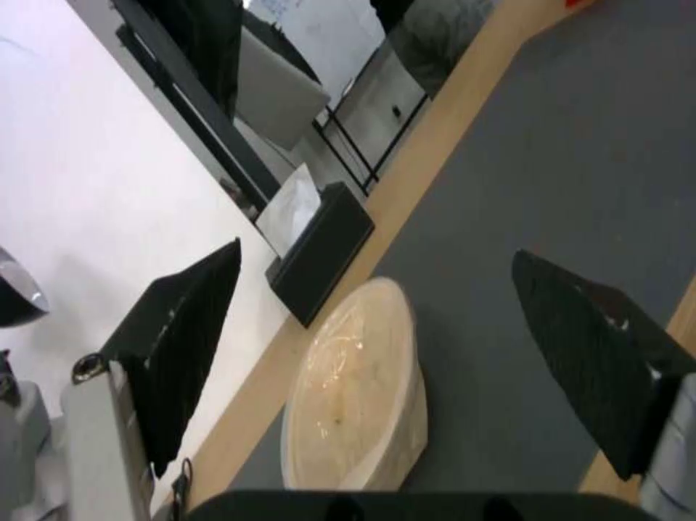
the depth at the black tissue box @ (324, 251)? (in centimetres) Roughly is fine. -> 63 cm
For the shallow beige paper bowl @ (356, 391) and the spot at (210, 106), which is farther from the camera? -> the spot at (210, 106)
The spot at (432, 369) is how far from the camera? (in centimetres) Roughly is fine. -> 34 cm
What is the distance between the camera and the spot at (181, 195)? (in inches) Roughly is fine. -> 28 in
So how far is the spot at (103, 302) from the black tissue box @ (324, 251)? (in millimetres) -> 436 mm
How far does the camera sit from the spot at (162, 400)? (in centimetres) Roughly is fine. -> 8 cm
